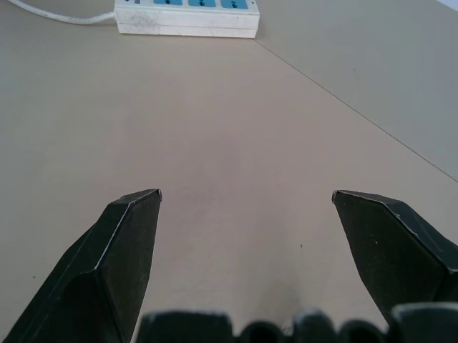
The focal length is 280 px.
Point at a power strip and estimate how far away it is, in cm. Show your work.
Pixel: (213, 18)
Edge pixels: (116, 18), (258, 18)
Size in pixels = 258 − 116 = 142 px
True size ≈ 17.8 cm
Depth = focal length × true size / size in pixels = 280 × 17.8 / 142 = 35.1 cm
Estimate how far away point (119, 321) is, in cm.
6.5
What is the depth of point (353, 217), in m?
0.09
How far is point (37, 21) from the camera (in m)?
0.34
